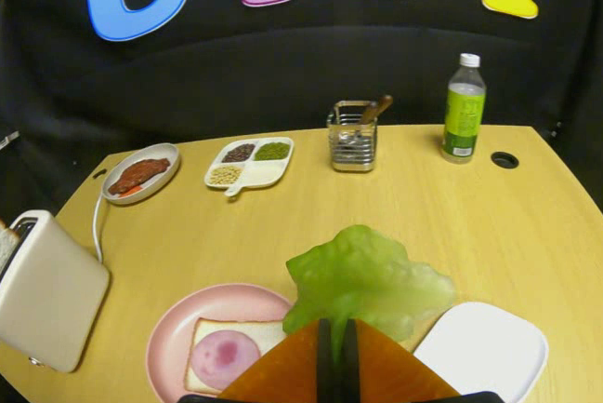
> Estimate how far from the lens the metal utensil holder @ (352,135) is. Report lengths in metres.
0.476 metres
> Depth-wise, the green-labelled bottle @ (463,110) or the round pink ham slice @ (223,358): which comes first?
the round pink ham slice
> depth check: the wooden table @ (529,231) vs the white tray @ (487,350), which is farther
the wooden table
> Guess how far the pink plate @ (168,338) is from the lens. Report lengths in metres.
0.268 metres
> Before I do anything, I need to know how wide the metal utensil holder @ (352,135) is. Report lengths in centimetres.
7.7 centimetres
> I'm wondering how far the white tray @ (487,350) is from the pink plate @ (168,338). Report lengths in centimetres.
33.9 centimetres
